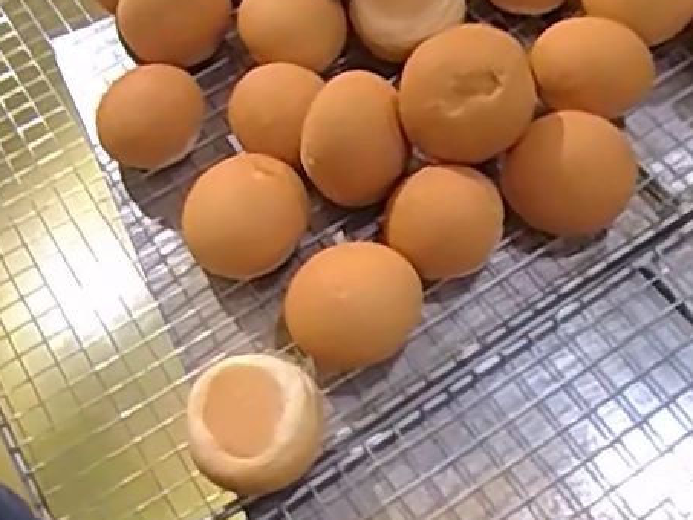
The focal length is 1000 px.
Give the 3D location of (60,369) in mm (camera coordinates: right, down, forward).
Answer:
(-183, 71, 631)

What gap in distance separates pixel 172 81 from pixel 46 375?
0.714 feet

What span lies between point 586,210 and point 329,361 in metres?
0.185

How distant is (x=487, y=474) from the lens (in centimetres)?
58.9

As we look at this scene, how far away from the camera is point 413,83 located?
24.16 inches

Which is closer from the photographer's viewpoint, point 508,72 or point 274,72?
point 508,72

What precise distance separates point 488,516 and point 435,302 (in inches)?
5.31

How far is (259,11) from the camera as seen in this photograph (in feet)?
2.397

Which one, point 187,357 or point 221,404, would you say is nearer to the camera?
point 221,404

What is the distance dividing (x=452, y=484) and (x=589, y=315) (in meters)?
0.136

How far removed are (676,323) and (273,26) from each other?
338mm

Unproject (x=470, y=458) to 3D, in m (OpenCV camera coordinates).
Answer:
(0.070, 0.113, 0.594)

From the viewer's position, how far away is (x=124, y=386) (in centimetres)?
62.1

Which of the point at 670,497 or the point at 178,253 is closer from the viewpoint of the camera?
the point at 670,497

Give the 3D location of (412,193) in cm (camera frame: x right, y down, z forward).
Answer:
(4.0, -4.1, 62.1)

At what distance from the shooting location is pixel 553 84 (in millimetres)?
662

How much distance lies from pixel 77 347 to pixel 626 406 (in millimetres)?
337

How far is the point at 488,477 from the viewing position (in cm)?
58.8

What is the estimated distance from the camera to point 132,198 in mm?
708

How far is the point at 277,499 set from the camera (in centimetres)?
58.5

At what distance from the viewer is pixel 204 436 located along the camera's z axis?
1.830 feet
